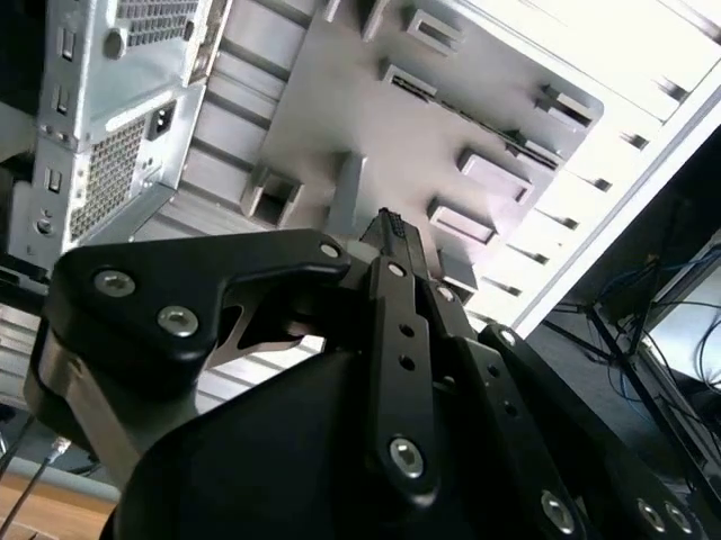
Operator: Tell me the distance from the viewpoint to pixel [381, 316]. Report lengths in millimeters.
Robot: Maybe 97 millimeters.
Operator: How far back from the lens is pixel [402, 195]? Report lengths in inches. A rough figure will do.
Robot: I'd estimate 14 inches.
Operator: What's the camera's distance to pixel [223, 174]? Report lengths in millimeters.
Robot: It's 369 millimeters away.
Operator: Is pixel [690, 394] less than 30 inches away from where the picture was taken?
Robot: no
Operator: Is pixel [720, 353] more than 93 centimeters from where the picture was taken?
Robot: yes
